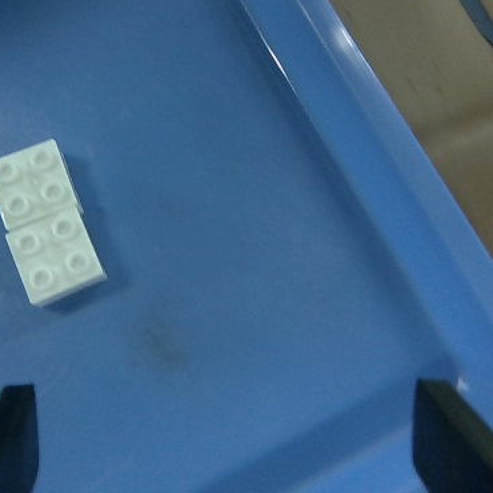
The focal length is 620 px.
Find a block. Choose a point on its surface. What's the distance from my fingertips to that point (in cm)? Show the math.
Where the fingertips would meet: pixel (221, 396), depth ~ 16.0 cm
Block: pixel (53, 252), depth ~ 25.9 cm
Ahead = object depth - fingertip depth = 25.9 - 16.0 = 9.9 cm
Right of the fingertips ~ -6.3 cm
Down from the fingertips ~ -2.5 cm
Distance = sqrt(ahead**2 + right**2 + down**2) = sqrt(9.9**2 + (-6.3)**2 + (-2.5)**2) = 12.0 cm
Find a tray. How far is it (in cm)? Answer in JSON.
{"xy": [115, 5], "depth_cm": 31.3}
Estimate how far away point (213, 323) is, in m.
0.269
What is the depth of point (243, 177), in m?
0.288
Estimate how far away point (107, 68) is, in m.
0.303
